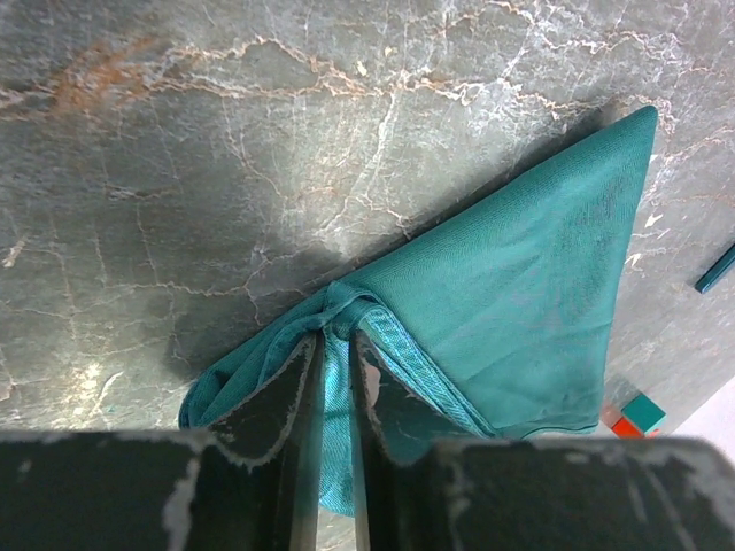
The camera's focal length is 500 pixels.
Query: Estimate how far the point at x=122, y=156 lies from the point at x=482, y=290 in the physical scene. Give it in millimetres. Digits only.
Result: 131
Query: Estimate how far the point at x=111, y=199 lies from the point at x=647, y=312 in the physical scene. Give it in millimetres. Digits only.
Result: 319
Query: Estimate how far the point at x=298, y=173 lies from the point at x=76, y=320 in the physical scene. Give it in millimetres. Digits only.
Result: 60
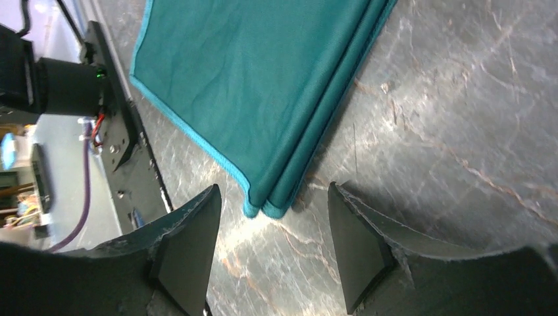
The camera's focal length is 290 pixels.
Query: Estimate how far the point at x=497, y=73 lies from the point at x=63, y=170 in the physical scene. Give it in millimetres. Digits only.
Result: 640
Query: Estimate how far the point at x=115, y=225 lies from the point at x=458, y=230 in the physical scene. Give it in millimetres. Digits only.
Result: 376
Query: Estimate how far the point at x=271, y=76 lies from the point at x=326, y=174 in the physical scene. Give it in millimetres. Digits only.
Result: 71
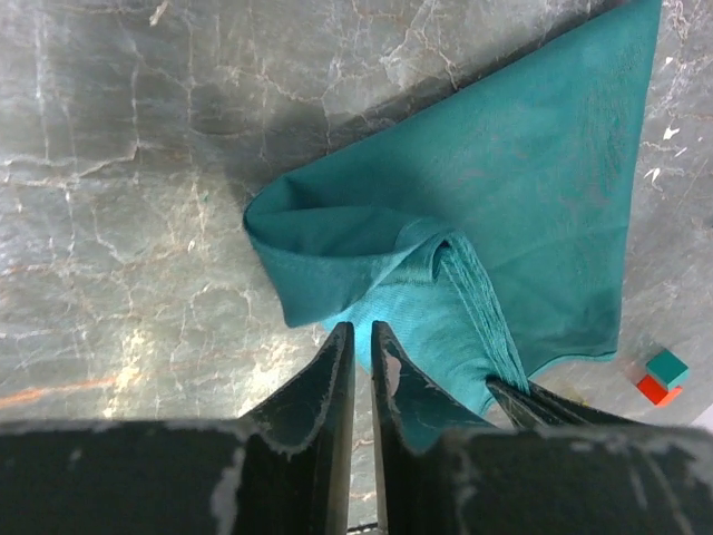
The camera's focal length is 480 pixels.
Query: Estimate how far the point at x=127, y=158 lies from the point at x=365, y=443 in the physical scene. Give it in millimetres. Digits only.
Result: 229
Query: Estimate how far the point at x=491, y=146 lies from the point at x=594, y=371 in the physical scene. Give it in millimetres. Digits only.
Result: 291
Query: Estimate how far the point at x=398, y=37 lies from the point at x=325, y=360 in the physical scene. Give it in millimetres. Digits only.
Result: 106
